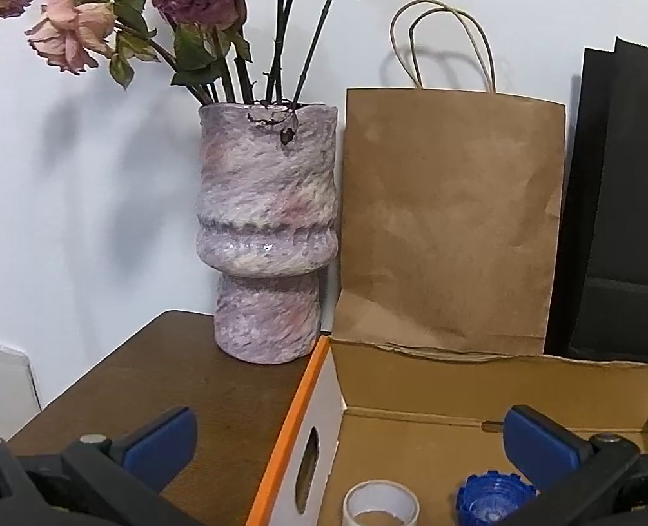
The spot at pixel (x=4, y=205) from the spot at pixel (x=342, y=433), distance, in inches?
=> Around 25.1 in.
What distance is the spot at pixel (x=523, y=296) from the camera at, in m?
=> About 0.406 m from the camera.
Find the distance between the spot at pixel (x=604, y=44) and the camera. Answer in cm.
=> The spot at pixel (x=604, y=44) sits about 38.3 cm away.
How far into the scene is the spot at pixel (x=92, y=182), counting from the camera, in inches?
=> The camera is 22.9 in from the spot at pixel (x=92, y=182).
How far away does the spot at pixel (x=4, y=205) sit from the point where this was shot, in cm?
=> The spot at pixel (x=4, y=205) sits about 63.9 cm away.
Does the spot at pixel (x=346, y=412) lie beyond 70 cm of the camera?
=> No.
